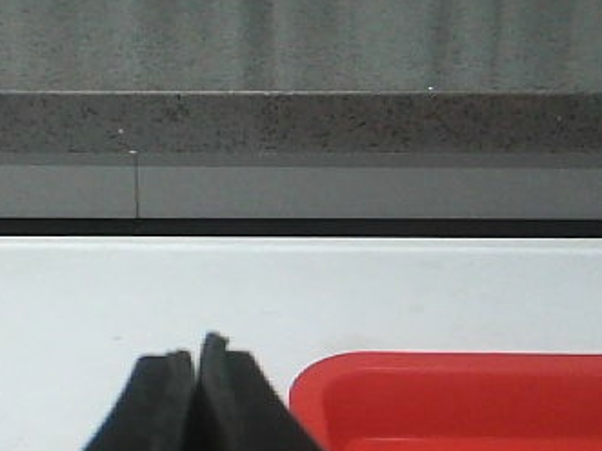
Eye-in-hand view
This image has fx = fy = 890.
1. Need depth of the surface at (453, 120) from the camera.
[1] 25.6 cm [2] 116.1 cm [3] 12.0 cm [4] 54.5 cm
[4]
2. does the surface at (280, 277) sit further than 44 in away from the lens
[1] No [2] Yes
[1]
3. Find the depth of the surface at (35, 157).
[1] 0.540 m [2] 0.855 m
[1]
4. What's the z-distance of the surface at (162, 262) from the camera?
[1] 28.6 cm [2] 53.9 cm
[2]
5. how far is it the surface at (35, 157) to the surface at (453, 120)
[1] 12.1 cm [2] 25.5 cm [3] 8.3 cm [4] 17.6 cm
[2]
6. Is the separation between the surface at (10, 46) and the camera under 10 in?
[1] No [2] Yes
[1]
